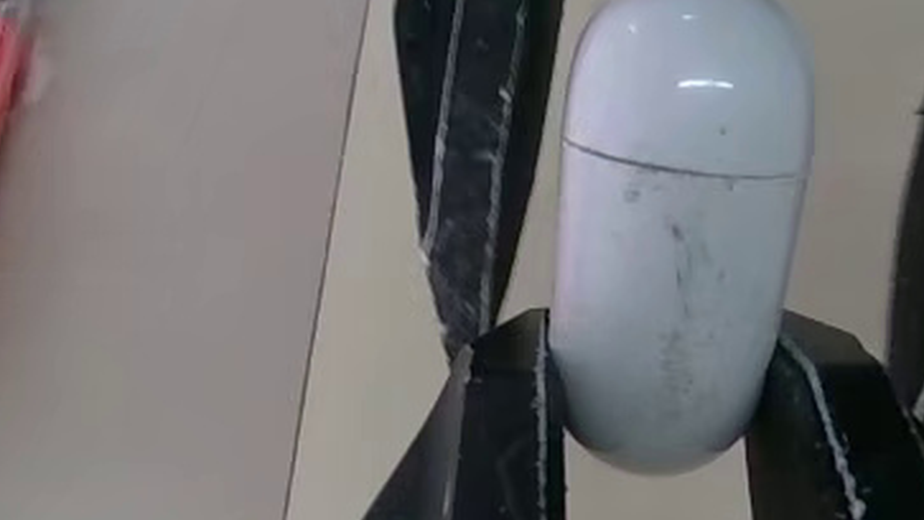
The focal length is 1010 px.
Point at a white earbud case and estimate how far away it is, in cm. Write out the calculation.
Location: (678, 240)
Edge pixels: (559, 209), (794, 229)
Apparent size = sqrt((794 - 559)**2 + (229 - 209)**2) = 236 px
Physical size ~ 1.9 cm
Depth = focal length * physical size / apparent size = 1010 * 1.9 / 236 = 8.1 cm
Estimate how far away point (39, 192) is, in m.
0.353
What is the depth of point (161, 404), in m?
0.266
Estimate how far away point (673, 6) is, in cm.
7.8
